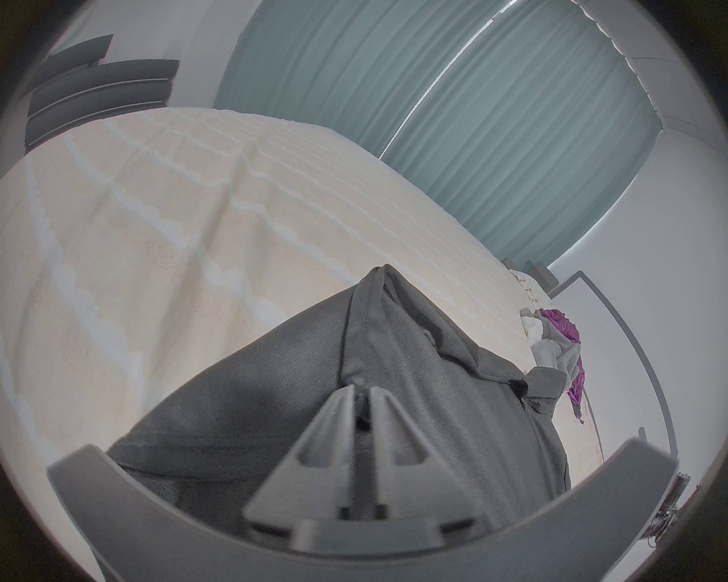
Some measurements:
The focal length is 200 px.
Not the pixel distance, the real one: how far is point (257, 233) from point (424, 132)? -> Approximately 142.3 centimeters.
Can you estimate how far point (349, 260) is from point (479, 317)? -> Approximately 25.0 centimeters.
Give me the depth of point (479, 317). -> Approximately 30.3 centimeters.
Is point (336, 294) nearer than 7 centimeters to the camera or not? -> No.
